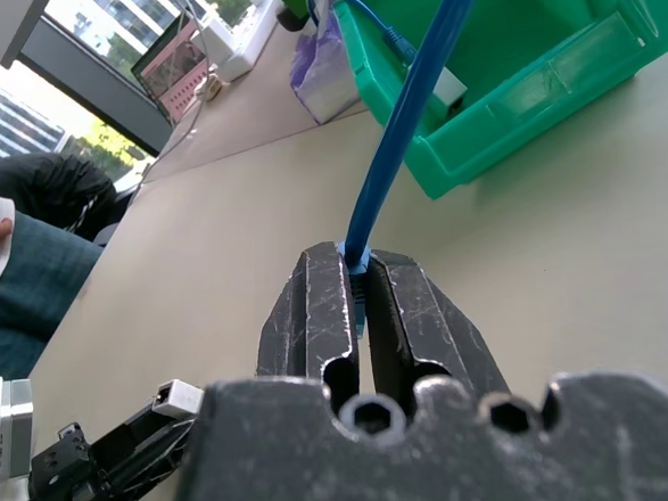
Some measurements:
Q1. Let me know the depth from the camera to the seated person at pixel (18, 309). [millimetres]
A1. Maybe 621 millimetres.

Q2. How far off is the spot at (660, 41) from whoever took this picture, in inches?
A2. Around 7.2 inches.

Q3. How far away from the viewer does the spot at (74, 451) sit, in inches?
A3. The depth is 9.6 inches.

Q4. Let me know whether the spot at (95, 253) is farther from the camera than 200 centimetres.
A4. no

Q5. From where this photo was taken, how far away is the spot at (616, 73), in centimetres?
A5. Roughly 19.4 centimetres.

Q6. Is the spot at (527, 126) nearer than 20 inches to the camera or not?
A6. yes

